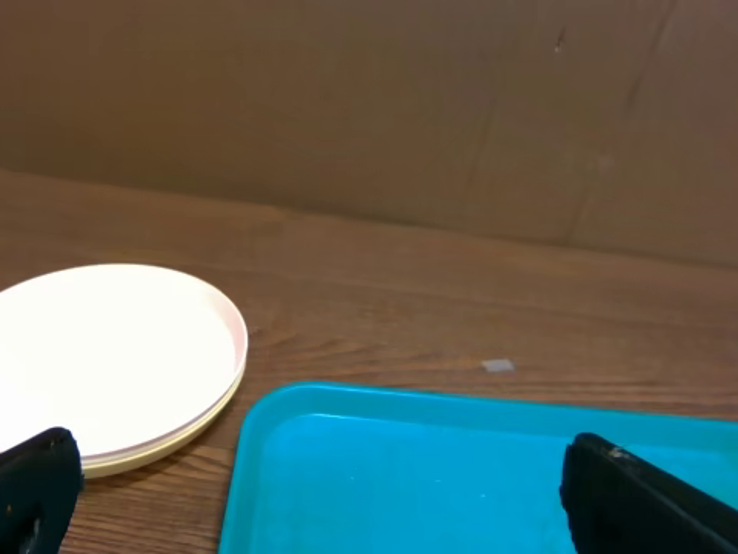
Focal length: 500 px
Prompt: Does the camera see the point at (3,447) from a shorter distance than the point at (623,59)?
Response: yes

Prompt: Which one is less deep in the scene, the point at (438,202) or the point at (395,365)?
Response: point at (395,365)

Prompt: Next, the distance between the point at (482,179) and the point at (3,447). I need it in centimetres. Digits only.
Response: 53.1

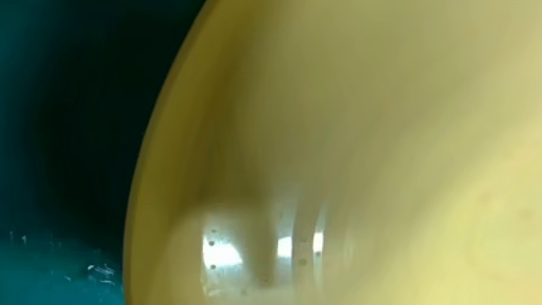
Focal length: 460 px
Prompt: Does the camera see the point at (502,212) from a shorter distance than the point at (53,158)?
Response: no

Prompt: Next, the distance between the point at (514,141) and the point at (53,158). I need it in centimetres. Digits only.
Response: 10.2

